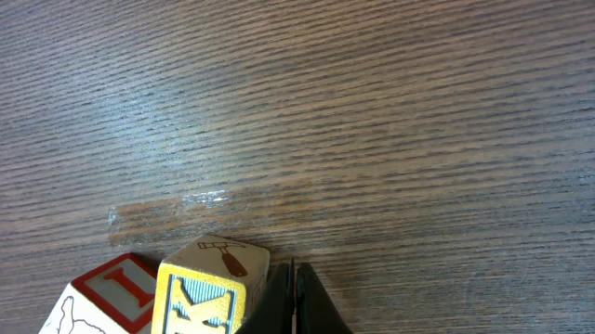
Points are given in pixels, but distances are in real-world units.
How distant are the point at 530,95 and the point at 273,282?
10.3cm

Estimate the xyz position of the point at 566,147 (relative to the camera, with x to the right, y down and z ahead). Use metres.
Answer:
(0.091, -0.006, 0.100)

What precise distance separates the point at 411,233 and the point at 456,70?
0.06 m

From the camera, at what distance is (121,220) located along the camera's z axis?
0.426 ft

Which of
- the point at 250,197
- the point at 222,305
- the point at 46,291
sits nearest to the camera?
the point at 222,305

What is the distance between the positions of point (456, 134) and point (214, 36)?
0.10m

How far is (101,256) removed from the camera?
0.13 m

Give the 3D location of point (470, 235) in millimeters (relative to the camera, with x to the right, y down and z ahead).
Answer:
(63, 25, 107)

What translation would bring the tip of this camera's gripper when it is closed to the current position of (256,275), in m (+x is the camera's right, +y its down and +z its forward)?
(-0.012, 0.001, 0.003)

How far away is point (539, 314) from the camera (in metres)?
0.10

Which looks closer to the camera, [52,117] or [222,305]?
[222,305]

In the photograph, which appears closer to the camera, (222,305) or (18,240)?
(222,305)

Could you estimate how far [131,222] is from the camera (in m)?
0.13

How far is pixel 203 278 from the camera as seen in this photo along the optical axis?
0.301 feet

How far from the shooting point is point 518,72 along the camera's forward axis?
0.10 metres

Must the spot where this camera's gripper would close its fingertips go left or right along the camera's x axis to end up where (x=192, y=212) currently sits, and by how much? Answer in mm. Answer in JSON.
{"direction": "left", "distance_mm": 42}

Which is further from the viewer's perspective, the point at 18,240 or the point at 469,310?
the point at 18,240

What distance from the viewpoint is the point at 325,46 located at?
11.0 centimetres

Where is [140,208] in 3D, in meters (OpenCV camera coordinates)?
(-0.066, 0.018, 0.128)

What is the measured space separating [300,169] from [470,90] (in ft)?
0.22

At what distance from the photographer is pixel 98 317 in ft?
0.33

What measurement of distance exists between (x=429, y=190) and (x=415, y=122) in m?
0.03

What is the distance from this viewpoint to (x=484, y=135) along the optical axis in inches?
4.08

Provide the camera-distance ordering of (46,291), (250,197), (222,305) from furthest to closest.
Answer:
(46,291) > (250,197) > (222,305)

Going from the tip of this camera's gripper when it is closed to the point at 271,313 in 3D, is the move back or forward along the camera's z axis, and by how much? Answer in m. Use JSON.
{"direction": "back", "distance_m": 0.032}

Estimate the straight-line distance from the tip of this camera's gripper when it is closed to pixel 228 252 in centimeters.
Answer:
2.7

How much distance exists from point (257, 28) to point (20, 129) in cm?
11.8
